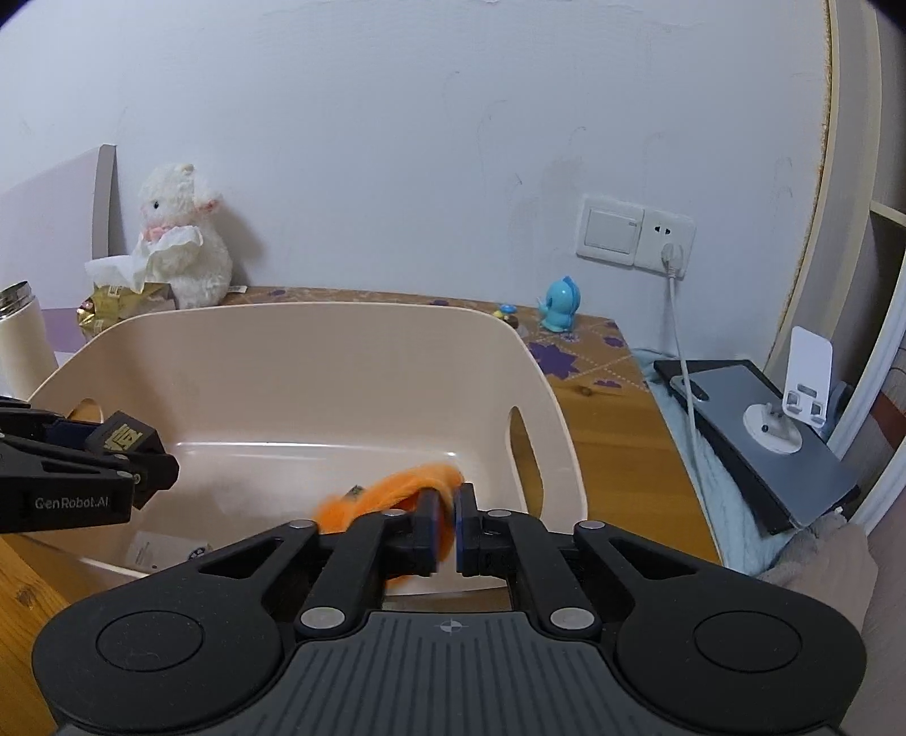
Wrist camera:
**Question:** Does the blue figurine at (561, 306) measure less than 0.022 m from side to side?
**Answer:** No

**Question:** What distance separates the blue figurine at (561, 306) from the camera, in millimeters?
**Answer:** About 507 mm

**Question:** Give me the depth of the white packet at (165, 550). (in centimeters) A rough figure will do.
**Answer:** About 22 cm

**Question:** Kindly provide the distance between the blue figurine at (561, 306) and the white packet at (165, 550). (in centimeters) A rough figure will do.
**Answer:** About 49 cm

